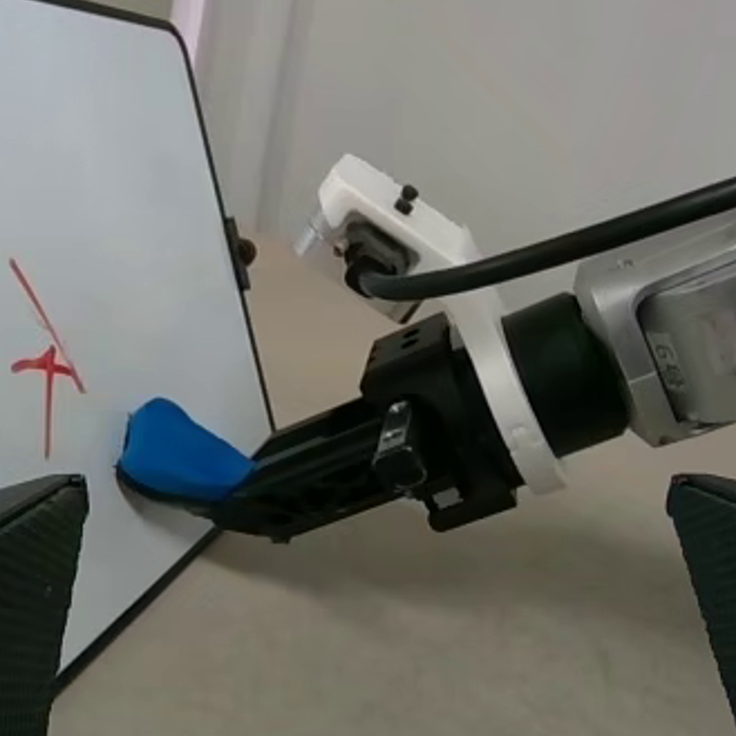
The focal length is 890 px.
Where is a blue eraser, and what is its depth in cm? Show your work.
Pixel: (175, 457)
Endpoints: (129, 427), (224, 497)
Apparent size = √((224 - 129)² + (497 - 427)²) = 118 px
Real size ≈ 3.9 cm
Depth = focal length · real size / apparent size = 890 · 3.9 / 118 = 29.4 cm
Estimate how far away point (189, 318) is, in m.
0.34
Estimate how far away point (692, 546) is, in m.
0.10
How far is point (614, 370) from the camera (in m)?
0.25
